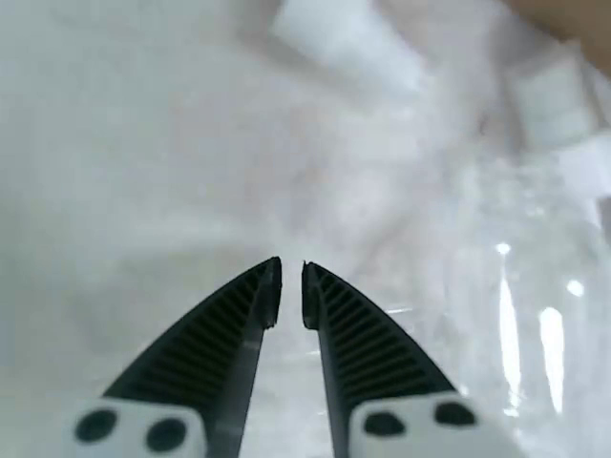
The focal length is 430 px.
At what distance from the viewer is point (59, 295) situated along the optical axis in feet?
0.529

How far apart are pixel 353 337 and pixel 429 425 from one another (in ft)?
0.105

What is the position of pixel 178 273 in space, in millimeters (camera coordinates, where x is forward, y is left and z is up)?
(163, 52, -17)

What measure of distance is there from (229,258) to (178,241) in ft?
0.065

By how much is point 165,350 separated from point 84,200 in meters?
0.087

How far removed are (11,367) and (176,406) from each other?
0.127m

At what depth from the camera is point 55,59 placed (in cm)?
14.6

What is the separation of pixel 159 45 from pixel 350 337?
0.380ft

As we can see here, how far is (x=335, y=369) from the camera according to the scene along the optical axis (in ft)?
0.313

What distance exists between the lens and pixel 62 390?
16.8 cm

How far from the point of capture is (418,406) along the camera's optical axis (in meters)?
0.079

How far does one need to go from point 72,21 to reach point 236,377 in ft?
0.425

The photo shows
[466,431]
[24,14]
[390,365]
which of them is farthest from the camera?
[24,14]

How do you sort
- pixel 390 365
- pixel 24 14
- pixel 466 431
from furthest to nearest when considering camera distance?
pixel 24 14 → pixel 390 365 → pixel 466 431

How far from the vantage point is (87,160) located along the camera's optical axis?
0.505 ft

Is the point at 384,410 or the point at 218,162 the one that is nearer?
the point at 384,410

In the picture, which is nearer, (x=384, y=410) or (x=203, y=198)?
(x=384, y=410)

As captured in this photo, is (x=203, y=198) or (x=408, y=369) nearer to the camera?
(x=408, y=369)

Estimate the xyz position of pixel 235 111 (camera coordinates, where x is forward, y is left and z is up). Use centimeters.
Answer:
(15.2, 2.8, 4.2)

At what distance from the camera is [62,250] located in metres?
0.158

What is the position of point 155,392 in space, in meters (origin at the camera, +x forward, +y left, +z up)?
(0.084, 0.031, -0.032)

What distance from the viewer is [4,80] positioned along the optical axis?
0.473 feet

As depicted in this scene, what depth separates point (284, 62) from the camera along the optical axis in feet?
0.487
